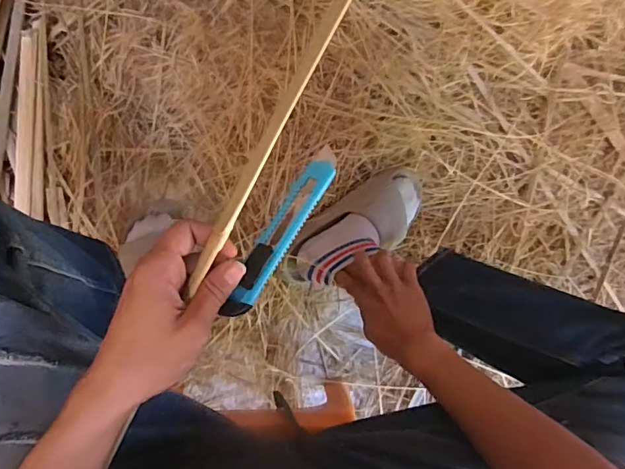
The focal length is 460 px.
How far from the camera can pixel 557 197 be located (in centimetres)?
83.9

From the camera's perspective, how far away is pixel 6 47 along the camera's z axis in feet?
2.311

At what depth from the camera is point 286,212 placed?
1.168 ft

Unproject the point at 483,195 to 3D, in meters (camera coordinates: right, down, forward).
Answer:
(0.304, -0.069, 0.844)

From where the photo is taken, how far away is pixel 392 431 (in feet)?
1.718

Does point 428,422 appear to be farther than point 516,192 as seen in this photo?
No

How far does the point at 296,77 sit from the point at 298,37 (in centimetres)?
6.1

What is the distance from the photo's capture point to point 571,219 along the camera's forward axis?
86.5cm

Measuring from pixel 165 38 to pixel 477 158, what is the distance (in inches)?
22.21

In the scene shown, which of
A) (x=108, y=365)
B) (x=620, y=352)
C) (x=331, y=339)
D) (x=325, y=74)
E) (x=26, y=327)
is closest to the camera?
(x=108, y=365)

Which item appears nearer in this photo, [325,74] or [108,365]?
[108,365]

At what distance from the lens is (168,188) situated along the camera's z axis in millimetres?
810

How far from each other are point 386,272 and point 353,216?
14.4 centimetres

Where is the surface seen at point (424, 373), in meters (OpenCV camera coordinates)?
(0.127, 0.158, 0.533)

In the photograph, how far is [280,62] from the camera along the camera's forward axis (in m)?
0.730

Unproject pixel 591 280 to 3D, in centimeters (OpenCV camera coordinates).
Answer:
(49.9, 8.3, 86.2)

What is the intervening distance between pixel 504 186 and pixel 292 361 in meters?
0.477

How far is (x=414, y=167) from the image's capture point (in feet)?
2.651

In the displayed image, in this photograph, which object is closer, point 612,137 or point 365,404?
point 365,404

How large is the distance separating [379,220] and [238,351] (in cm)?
32.3

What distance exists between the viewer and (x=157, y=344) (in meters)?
0.292

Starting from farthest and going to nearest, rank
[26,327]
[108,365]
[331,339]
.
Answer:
1. [331,339]
2. [26,327]
3. [108,365]

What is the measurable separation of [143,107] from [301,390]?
55.4cm
